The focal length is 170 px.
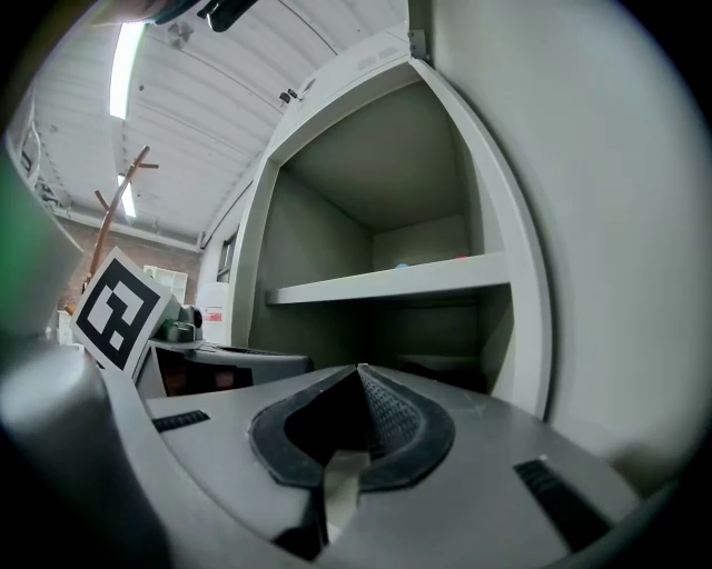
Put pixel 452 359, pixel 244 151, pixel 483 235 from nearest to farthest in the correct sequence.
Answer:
pixel 483 235
pixel 452 359
pixel 244 151

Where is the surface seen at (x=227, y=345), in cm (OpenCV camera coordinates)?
(-15.8, 7.6, 16.8)

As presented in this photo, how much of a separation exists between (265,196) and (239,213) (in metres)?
2.900

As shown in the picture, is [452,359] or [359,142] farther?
[452,359]

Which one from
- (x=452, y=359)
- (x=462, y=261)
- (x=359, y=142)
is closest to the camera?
(x=462, y=261)

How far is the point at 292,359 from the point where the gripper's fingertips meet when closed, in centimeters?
4.6

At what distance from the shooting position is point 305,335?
28.7cm

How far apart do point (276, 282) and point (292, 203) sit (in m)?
0.154

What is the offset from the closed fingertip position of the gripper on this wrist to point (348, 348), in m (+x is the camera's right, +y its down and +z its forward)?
(-0.014, 0.107, 0.289)

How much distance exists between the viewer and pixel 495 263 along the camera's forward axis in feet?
0.288

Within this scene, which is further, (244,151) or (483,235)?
(244,151)

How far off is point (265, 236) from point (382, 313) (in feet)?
1.273

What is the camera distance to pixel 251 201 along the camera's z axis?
0.202 m

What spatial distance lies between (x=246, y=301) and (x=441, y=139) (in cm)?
37.6

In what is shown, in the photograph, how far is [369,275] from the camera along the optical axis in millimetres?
139

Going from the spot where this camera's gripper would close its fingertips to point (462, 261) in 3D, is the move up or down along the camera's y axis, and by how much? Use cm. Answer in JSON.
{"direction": "up", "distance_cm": 6.7}

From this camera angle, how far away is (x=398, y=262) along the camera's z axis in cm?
50.6

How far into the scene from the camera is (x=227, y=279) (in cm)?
269.7

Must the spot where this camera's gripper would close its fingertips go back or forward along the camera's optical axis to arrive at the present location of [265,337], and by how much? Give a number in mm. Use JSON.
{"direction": "forward", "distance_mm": 115}

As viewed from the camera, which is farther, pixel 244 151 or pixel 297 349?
pixel 244 151

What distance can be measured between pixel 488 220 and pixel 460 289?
10.5 cm

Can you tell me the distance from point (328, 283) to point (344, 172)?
25.3 cm

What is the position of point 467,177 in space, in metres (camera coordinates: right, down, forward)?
(0.163, -0.156, 0.197)

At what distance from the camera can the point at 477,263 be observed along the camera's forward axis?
0.310ft

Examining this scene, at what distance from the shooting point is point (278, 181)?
26.1 cm

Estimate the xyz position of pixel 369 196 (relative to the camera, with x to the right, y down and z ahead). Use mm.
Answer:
(29, -204, 367)

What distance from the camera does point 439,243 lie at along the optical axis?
0.446 m
